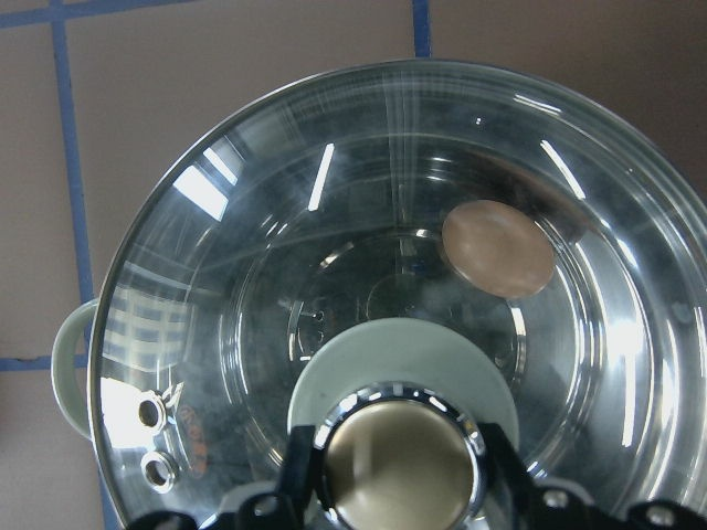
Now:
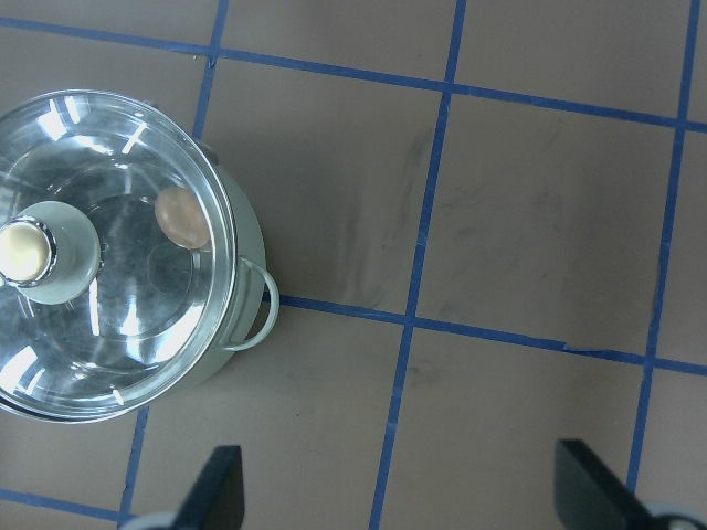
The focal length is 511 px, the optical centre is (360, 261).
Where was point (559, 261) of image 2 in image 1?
out of view
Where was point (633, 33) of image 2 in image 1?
out of view
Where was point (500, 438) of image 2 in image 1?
out of view
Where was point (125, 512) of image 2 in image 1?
out of view
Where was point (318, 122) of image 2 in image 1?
[623, 30]
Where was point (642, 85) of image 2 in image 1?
out of view
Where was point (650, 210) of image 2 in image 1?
out of view
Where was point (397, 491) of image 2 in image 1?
out of view
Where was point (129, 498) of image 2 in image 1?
out of view
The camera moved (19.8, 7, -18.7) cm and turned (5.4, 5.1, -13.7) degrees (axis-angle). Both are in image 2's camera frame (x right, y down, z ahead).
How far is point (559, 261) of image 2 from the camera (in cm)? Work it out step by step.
In image 1: out of view, so can't triangulate
Estimated depth ≈ 50.5 cm
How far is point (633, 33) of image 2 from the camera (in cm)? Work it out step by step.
In image 1: out of view, so can't triangulate
Estimated depth ≈ 51.4 cm
